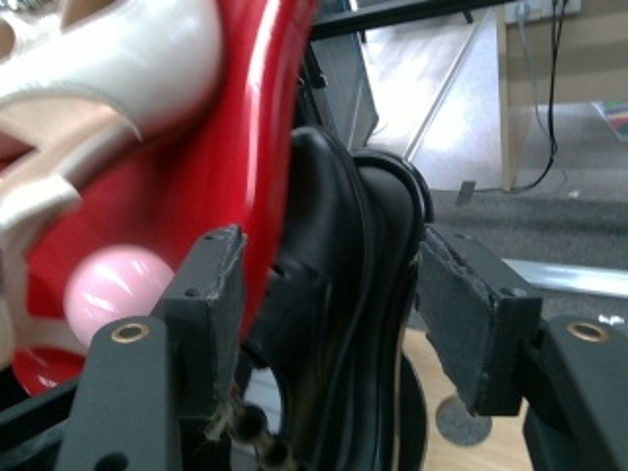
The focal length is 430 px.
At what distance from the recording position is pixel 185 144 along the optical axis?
17.8cm

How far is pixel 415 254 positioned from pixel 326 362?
10.5 centimetres

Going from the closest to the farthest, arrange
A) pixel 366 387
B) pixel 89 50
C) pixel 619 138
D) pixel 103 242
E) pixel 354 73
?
pixel 89 50 → pixel 103 242 → pixel 366 387 → pixel 619 138 → pixel 354 73

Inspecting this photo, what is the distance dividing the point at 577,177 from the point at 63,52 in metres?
1.69

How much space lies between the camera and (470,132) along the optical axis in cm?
190.2

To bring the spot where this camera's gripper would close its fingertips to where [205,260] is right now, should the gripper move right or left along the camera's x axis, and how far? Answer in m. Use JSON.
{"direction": "left", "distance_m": 0.026}

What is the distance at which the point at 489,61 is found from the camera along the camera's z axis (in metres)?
2.35

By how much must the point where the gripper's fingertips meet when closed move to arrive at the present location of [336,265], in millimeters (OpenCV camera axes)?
(11, 13, 183)

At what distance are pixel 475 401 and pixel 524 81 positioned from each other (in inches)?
56.38

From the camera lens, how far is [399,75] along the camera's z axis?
8.376 ft

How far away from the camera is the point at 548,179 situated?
60.62 inches

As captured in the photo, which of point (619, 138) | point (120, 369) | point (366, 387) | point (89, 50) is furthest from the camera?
point (619, 138)

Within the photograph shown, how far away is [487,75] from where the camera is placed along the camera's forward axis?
2.24 metres

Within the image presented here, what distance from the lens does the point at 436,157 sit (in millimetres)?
1841

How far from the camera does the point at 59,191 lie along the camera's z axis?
0.14 metres

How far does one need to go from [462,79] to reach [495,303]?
2491 millimetres

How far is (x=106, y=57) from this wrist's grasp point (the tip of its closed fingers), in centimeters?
10.3

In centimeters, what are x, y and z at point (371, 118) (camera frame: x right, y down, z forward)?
(29.3, -59.3, 217.9)

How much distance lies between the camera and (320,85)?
1.52 meters

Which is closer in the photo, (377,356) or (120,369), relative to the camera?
(120,369)

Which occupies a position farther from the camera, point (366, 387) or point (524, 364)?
point (366, 387)

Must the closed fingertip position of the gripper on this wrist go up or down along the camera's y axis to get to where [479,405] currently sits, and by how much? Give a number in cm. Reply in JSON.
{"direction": "down", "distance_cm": 2.3}

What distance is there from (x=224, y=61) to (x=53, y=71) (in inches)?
2.56

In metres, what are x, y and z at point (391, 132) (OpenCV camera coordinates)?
(0.378, -0.503, 2.099)

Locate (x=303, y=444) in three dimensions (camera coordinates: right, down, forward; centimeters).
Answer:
(-0.7, 12.9, 26.0)

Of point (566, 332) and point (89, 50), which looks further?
point (89, 50)

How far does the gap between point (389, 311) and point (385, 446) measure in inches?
3.54
